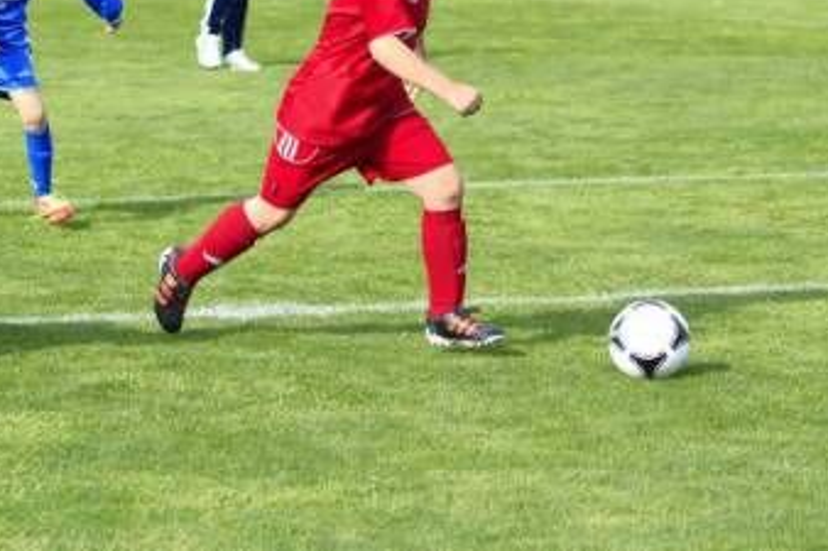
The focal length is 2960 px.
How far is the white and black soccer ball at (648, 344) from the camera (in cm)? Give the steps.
Opposite edges: (607, 339), (690, 339)
Actual size ≈ 25.5 cm
Size in the image = 690 - 607 = 83 px
Distance = focal length * actual size / size in the image = 2960 * 25.5 / 83 = 909.4 cm
